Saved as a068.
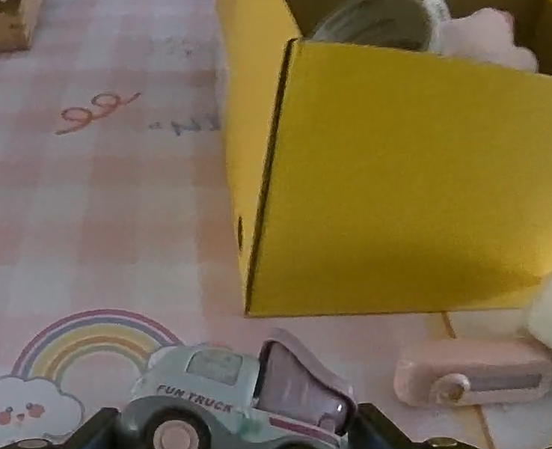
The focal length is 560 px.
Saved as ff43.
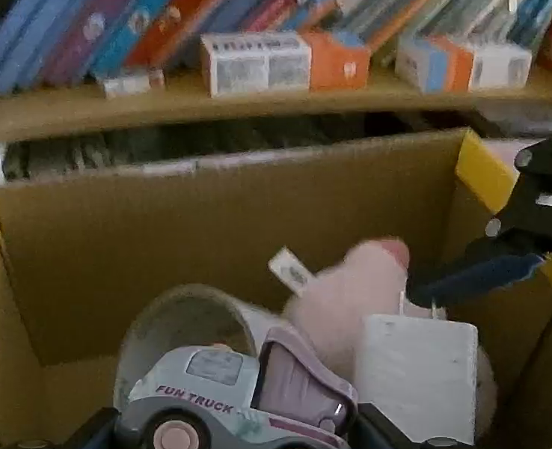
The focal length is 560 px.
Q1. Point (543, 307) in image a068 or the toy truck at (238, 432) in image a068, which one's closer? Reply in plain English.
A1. Of the toy truck at (238, 432) in image a068 and point (543, 307) in image a068, the camera is closer to the toy truck at (238, 432) in image a068.

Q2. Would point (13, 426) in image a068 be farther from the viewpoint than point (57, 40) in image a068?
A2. no

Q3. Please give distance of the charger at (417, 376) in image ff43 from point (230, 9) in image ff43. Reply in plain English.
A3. Point (230, 9) in image ff43 lies at a distance from the charger at (417, 376) in image ff43 of about 40 centimetres.

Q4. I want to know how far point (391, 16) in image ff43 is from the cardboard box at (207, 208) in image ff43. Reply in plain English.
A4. The distance of point (391, 16) in image ff43 from the cardboard box at (207, 208) in image ff43 is about 37 centimetres.

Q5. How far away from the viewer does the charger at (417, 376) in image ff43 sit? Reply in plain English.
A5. The charger at (417, 376) in image ff43 sits 18 centimetres from the camera.

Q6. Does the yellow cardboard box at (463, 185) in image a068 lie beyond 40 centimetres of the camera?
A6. no

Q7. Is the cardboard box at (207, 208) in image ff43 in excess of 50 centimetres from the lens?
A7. no

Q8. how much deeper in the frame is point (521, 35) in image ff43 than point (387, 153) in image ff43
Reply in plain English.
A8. The distance from the camera to point (521, 35) in image ff43 exceeds that to point (387, 153) in image ff43 by 31 centimetres.

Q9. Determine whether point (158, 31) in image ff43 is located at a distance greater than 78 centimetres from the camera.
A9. no

